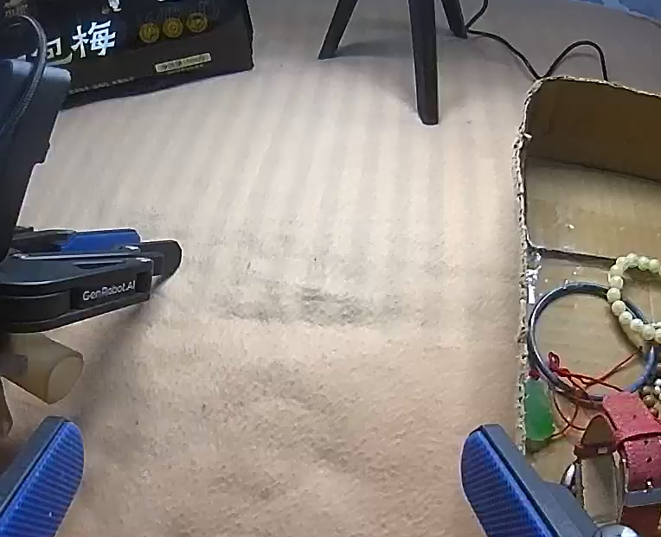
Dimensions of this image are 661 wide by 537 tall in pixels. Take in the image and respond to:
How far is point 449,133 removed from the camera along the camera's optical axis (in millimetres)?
360

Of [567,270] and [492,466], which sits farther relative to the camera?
[567,270]

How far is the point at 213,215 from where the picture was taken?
0.323 meters

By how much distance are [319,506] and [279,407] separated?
0.169 feet

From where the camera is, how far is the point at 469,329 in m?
0.264

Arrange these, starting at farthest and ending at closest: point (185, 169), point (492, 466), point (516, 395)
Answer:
point (185, 169) → point (516, 395) → point (492, 466)

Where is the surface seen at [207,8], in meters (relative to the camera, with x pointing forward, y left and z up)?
(0.376, 0.092, 0.206)

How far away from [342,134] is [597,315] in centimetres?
20.7

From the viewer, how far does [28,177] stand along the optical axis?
171mm

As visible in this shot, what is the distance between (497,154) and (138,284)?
9.76 inches

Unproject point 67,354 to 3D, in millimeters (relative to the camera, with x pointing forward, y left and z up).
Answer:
(213, 115, -38)

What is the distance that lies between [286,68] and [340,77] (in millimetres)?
48

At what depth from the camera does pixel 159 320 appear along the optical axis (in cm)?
27.8

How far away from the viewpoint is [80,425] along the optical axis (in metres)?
0.242

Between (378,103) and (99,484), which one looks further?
(378,103)

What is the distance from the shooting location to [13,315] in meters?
0.166

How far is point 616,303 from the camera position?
250mm

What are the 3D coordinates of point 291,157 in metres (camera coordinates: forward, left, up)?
(0.351, 0.025, 0.074)

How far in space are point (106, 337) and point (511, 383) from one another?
0.700 ft

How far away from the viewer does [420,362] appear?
0.837 ft

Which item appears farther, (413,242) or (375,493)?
(413,242)

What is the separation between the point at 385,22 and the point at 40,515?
480 mm

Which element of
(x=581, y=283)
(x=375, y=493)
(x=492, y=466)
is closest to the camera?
(x=492, y=466)
